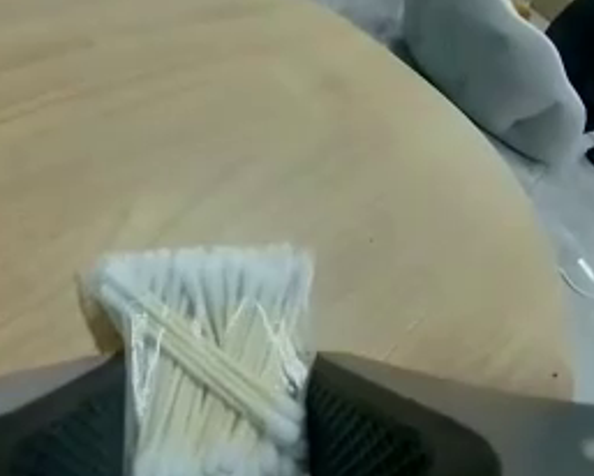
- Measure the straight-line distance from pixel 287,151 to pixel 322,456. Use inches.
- I get 5.4 inches.
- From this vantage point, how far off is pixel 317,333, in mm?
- Depth: 138 millimeters.
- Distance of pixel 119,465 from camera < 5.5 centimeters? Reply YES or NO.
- NO
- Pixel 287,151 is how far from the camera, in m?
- Its depth is about 0.178 meters.
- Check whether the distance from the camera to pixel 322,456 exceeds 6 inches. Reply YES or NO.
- NO
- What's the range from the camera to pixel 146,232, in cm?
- Approximately 12.9 centimeters.
